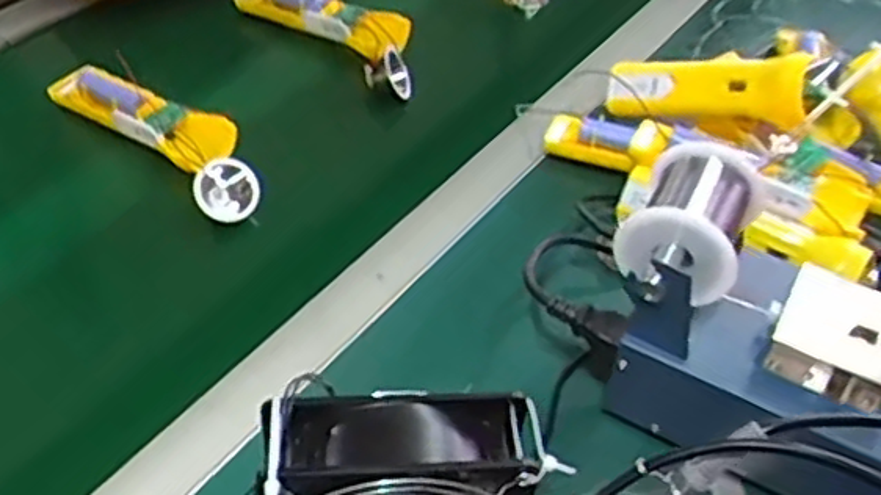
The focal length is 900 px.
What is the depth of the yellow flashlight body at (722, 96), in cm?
69.0
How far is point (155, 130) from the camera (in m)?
0.684
